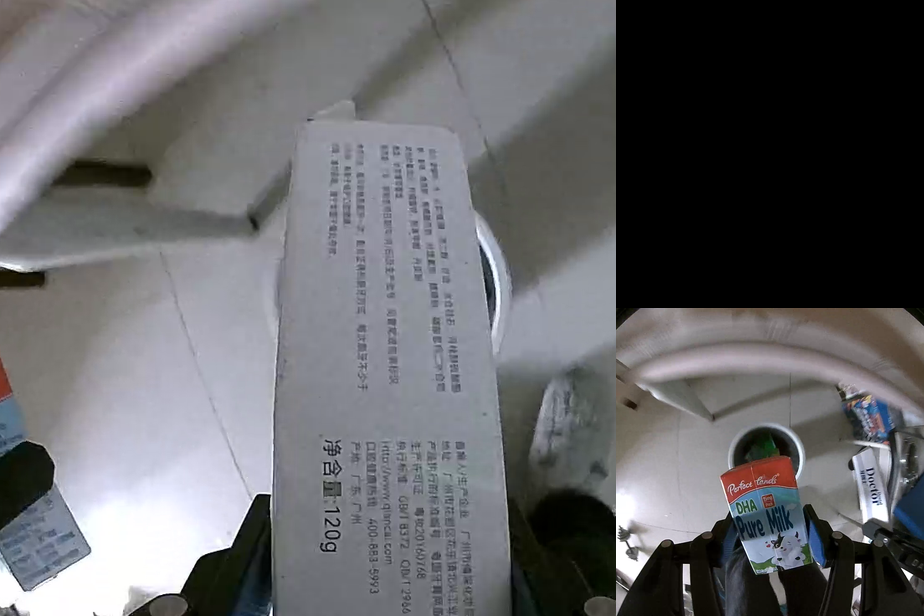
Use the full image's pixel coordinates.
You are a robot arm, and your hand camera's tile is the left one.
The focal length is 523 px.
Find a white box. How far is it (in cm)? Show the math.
Position in the image: (391, 444)
Opposite edges: (272, 508), (507, 508)
Apparent size = 507 - 272 = 235 px
Real size ≈ 4.5 cm
Distance = focal length * real size / apparent size = 523 * 4.5 / 235 = 10.0 cm
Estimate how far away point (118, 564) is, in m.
1.13
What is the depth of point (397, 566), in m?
0.09
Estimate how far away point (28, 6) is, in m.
0.09
